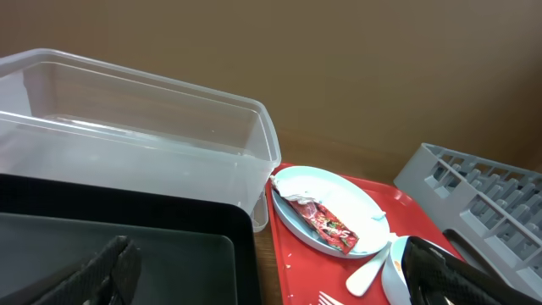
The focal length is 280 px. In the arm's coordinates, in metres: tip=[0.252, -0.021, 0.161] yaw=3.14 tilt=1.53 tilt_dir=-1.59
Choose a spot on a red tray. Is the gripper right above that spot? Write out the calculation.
Red tray: at (313, 271)
Going straight down, the gripper lands: below the picture
Offset right in the picture: about 0.108 m
Offset up in the picture: about 0.144 m
Picture right, in the arm's axes = (cos(yaw), sin(yaw)) = (cos(3.14), sin(3.14)) = (-1.000, 0.002)
Picture up, in the arm's axes = (-sin(yaw), cos(yaw)) = (-0.002, -1.000)
Move = offset right * picture right + offset up * picture up = 0.108 * (-1.000, 0.002) + 0.144 * (-0.002, -1.000) = (-0.108, -0.144) m
Target = tip + move = (0.252, -0.021) + (-0.108, -0.144) = (0.144, -0.165) m
Distance to move = sqrt((-0.108)^2 + (-0.144)^2) = 0.180 m
Lined up (within 0.02 m)? 0.180 >= 0.02, so no
